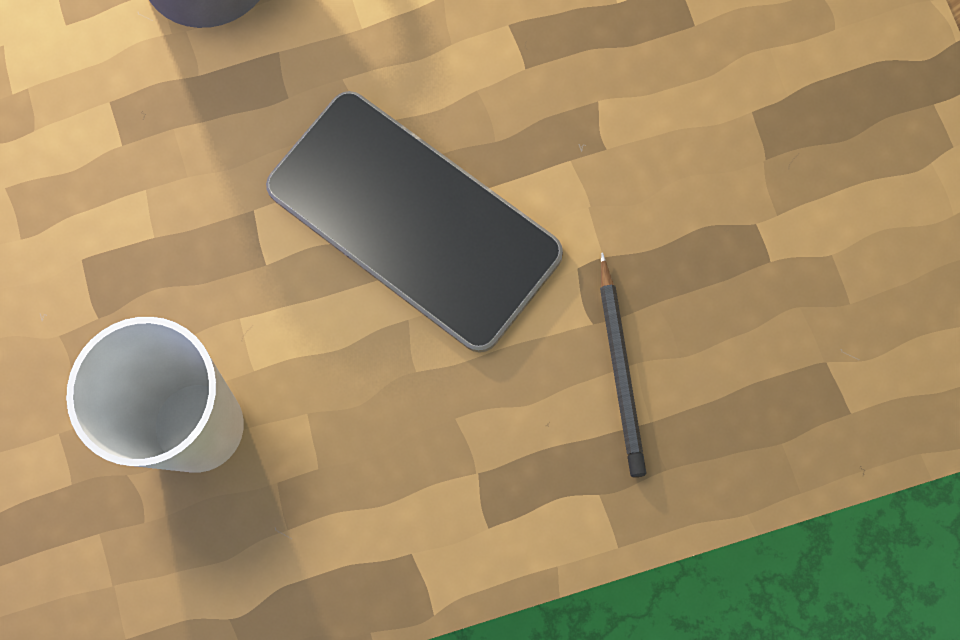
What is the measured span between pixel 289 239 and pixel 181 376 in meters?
0.094

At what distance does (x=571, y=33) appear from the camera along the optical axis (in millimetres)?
775

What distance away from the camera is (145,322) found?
651 millimetres

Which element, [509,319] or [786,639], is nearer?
[509,319]

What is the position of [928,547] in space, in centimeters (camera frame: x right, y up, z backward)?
(43.0, -21.8, -136.6)

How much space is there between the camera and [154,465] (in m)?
0.644

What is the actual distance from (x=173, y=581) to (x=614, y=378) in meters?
0.246

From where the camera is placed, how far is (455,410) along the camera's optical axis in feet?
2.394

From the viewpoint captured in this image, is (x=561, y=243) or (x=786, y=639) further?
(x=786, y=639)

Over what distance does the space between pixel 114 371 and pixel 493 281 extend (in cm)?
19.5

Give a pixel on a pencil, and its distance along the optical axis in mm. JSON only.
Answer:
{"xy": [621, 373], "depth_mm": 720}

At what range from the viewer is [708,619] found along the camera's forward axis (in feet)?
4.477

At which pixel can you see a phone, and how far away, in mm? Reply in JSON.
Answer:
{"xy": [415, 221], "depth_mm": 747}

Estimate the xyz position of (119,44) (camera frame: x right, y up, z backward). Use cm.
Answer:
(-20.1, 15.3, -79.3)

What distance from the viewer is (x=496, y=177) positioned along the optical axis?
0.758 meters

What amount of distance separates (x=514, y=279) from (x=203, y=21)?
22.8 centimetres

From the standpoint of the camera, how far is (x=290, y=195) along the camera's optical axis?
2.479ft

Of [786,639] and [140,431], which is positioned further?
[786,639]

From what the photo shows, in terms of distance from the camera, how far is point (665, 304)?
0.735 m
